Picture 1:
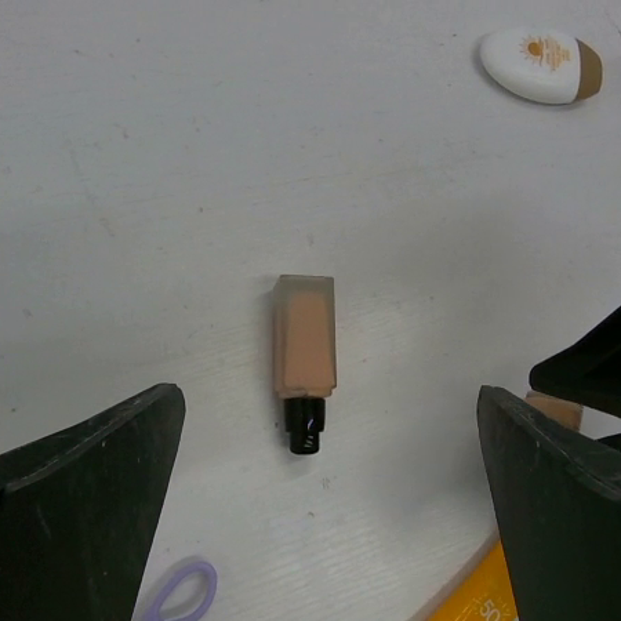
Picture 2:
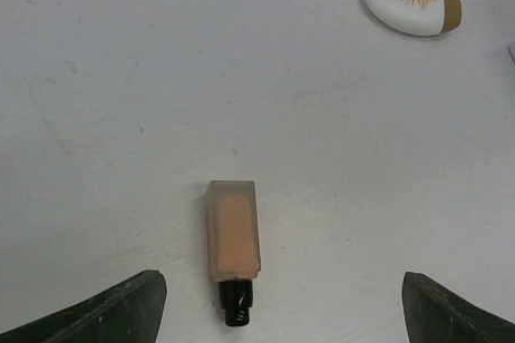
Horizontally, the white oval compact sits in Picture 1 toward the right.
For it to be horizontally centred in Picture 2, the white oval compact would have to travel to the left.
